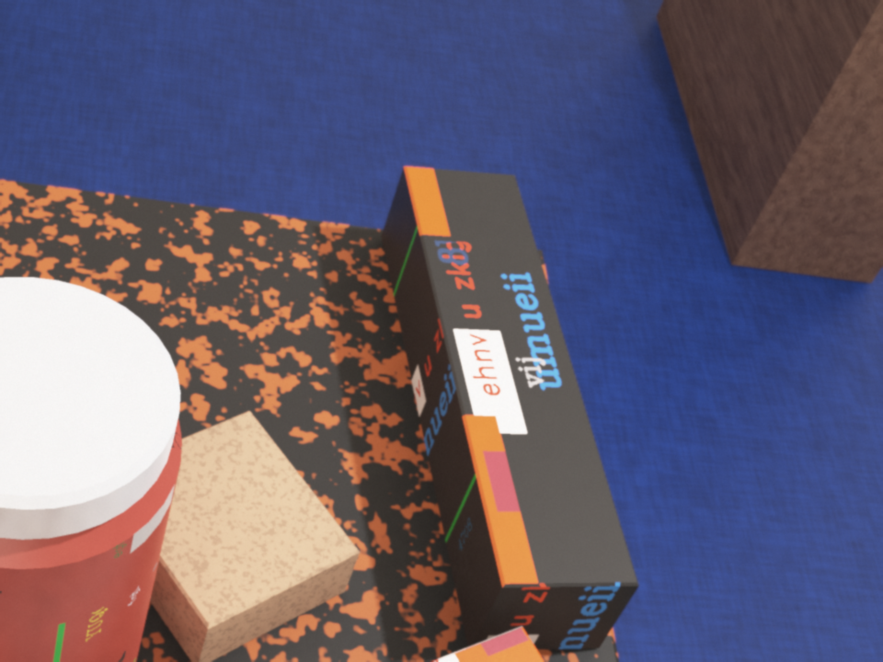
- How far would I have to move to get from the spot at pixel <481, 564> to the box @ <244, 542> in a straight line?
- 0.073 m.
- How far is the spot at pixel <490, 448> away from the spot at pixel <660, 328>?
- 1.221 m.
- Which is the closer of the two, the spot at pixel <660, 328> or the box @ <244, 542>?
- The box @ <244, 542>.
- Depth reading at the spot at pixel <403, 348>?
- 0.549 m.
